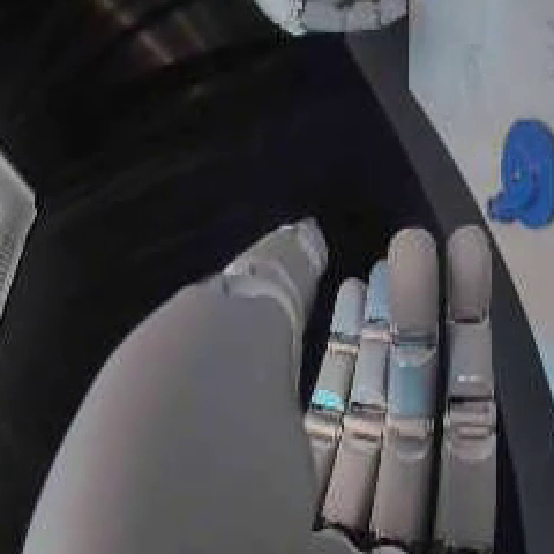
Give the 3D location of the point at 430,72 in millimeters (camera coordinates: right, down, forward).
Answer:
(179, -197, 321)

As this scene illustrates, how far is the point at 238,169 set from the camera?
0.861m

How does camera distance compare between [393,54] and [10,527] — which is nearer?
[393,54]

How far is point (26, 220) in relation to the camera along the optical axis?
1.422 m

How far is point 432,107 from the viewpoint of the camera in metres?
0.342

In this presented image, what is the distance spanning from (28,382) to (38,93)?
1115 mm

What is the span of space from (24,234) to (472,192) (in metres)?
1.939

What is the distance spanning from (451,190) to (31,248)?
5.919ft

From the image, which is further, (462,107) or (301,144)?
(301,144)

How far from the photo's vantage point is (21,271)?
1.297 metres

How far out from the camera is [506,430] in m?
0.266

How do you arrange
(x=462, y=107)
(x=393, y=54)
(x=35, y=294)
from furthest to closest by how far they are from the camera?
(x=35, y=294)
(x=393, y=54)
(x=462, y=107)

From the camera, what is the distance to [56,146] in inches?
53.75

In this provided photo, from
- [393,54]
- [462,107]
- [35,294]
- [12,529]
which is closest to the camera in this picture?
[462,107]

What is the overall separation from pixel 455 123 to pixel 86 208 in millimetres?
1343

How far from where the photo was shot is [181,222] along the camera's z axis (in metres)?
0.870

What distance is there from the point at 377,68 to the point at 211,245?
505mm

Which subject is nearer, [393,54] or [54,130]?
[393,54]

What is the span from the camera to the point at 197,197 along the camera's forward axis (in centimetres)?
88.7

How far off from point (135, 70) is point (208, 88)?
32.3cm

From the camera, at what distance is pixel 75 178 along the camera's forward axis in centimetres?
138.8

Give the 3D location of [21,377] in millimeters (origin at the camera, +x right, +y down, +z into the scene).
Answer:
(-999, 276, 934)

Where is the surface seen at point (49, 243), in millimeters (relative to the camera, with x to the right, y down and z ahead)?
(-1069, -167, 1243)
